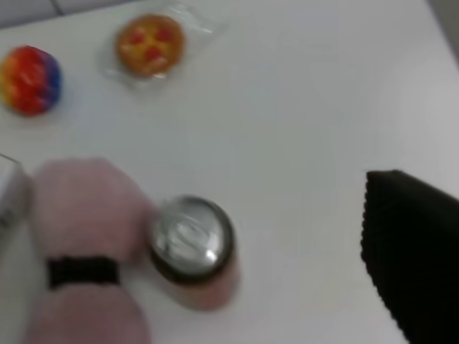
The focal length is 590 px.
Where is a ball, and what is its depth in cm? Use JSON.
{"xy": [28, 72], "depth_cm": 57.9}
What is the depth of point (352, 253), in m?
0.482
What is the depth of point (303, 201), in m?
0.511
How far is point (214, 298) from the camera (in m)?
0.431
